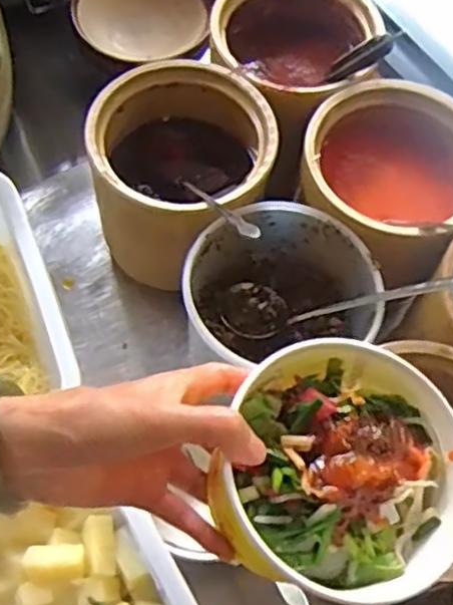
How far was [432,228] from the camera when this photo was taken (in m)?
0.562

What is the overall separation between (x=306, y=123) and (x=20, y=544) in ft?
1.378

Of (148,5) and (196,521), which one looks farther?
(148,5)

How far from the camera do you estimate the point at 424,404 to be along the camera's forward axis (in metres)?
0.382

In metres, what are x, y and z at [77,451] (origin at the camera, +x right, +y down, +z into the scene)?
(-0.070, 0.070, 0.321)

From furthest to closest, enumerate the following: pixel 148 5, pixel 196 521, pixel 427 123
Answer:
pixel 148 5, pixel 427 123, pixel 196 521

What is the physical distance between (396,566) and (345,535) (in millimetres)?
29

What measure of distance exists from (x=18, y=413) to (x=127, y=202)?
11.05 inches

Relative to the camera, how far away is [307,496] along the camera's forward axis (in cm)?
34.1

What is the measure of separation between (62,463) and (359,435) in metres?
0.152

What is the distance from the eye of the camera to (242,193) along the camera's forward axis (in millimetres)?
574

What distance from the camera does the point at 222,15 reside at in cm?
66.7

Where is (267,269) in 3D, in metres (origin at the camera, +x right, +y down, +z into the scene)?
(0.037, -0.031, 0.650)

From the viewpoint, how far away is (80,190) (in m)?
0.760

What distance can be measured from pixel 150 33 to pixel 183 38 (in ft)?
0.129

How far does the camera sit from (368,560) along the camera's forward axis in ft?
1.166

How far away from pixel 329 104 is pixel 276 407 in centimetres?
34.8

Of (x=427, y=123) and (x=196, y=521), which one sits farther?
(x=427, y=123)

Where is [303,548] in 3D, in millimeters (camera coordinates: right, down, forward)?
(38, 122, 347)

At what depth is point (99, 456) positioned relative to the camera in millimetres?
323

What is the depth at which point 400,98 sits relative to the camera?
633 mm

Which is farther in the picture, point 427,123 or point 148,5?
point 148,5

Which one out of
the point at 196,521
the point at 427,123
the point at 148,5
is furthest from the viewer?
the point at 148,5
